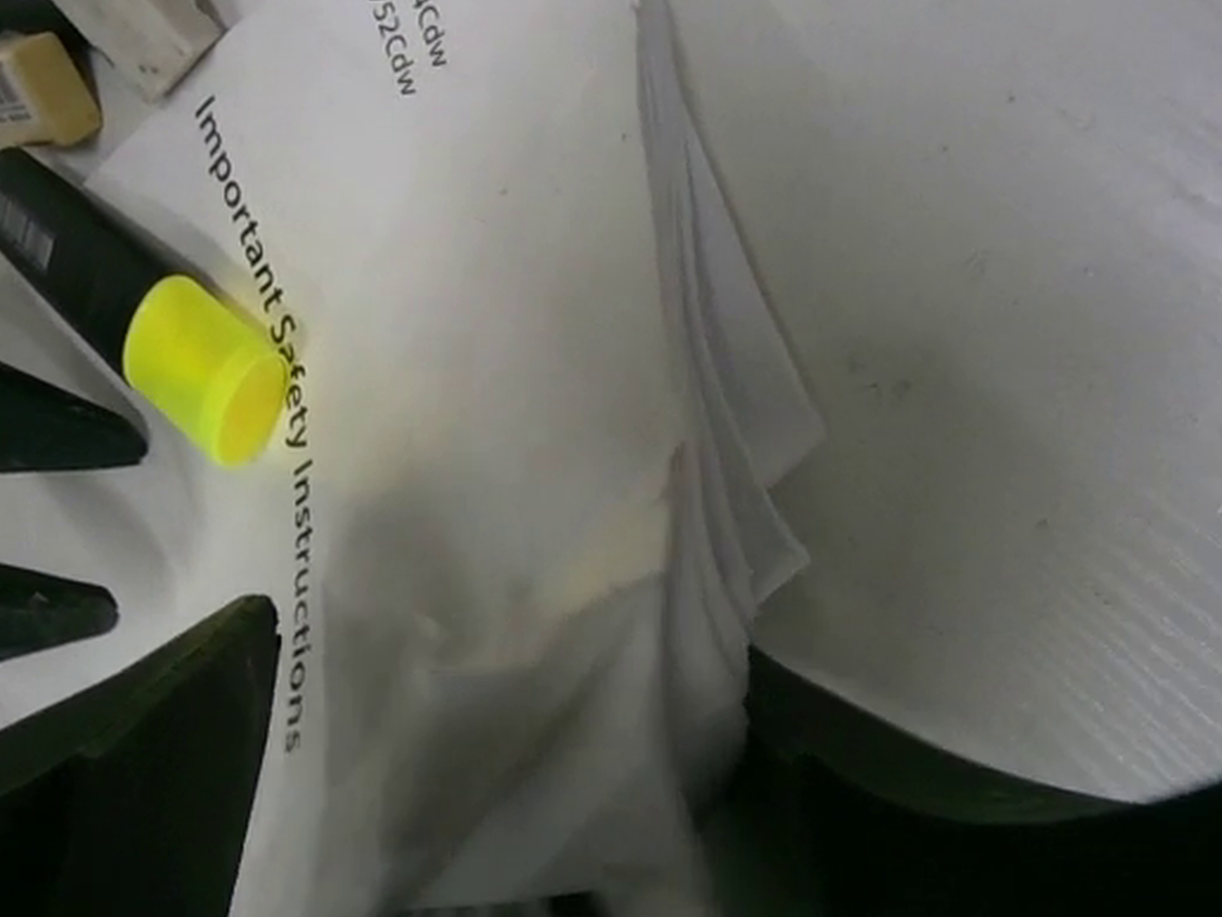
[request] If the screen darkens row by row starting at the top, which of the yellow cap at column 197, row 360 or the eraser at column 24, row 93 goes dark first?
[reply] the eraser
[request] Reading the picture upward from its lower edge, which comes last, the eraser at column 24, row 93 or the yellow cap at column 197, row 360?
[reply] the eraser
